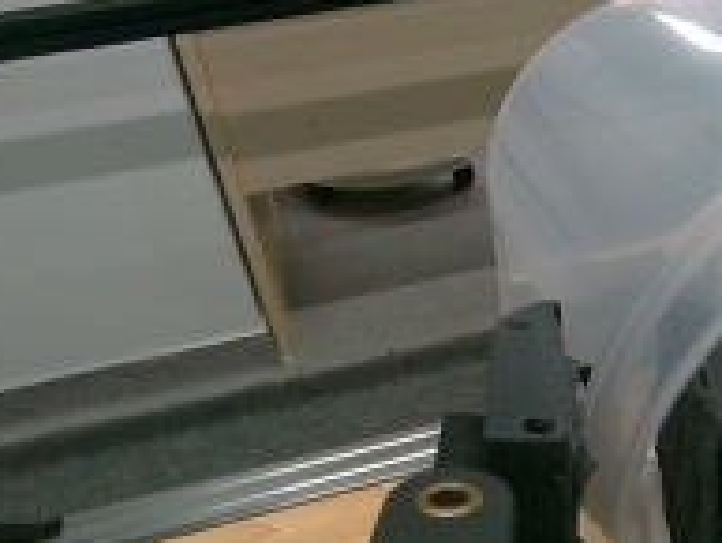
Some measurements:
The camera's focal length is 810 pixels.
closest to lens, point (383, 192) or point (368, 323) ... Point (368, 323)
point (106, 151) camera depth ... 1.3m
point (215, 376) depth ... 1.5m
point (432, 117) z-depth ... 1.3m
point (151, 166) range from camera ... 1.3m
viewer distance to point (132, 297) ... 1.4m
